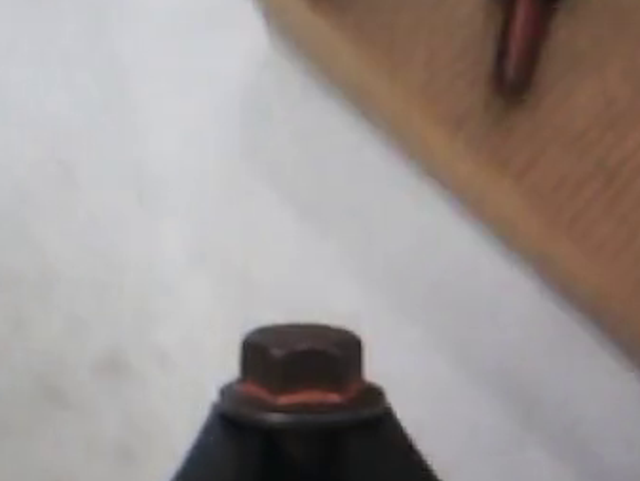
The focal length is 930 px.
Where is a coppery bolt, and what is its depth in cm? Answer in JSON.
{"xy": [285, 356], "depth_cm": 10.5}
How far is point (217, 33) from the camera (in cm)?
21.3
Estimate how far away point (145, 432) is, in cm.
20.7
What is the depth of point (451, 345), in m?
0.206
